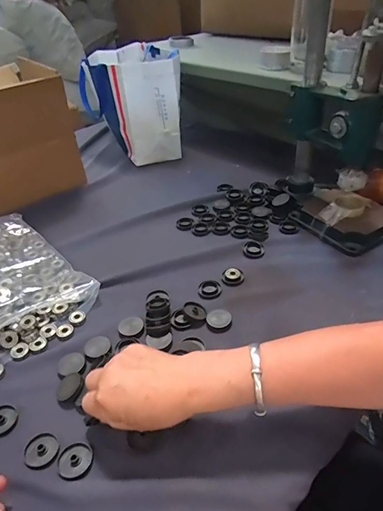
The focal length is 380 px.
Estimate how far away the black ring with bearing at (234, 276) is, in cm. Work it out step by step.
Edges: (221, 277), (244, 277)
True span ≈ 3.3 cm
Span in the image = 244 - 221 = 23 px
Depth = focal length × true span / span in the image = 380 × 3.3 / 23 = 54.5 cm
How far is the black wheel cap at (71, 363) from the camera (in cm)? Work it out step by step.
Edges: (57, 368), (85, 360)
True span ≈ 3.4 cm
Span in the image = √((85 - 57)² + (368 - 360)²) = 29 px
Depth = focal length × true span / span in the image = 380 × 3.4 / 29 = 44.6 cm
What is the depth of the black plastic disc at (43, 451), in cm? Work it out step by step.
Edges: (41, 433), (41, 469)
True span ≈ 3.5 cm
Span in the image = 469 - 433 = 36 px
Depth = focal length × true span / span in the image = 380 × 3.5 / 36 = 36.9 cm
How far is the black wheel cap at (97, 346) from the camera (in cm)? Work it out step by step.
Edges: (83, 352), (110, 342)
True span ≈ 3.5 cm
Span in the image = √((110 - 83)² + (352 - 342)²) = 29 px
Depth = focal length × true span / span in the image = 380 × 3.5 / 29 = 45.9 cm
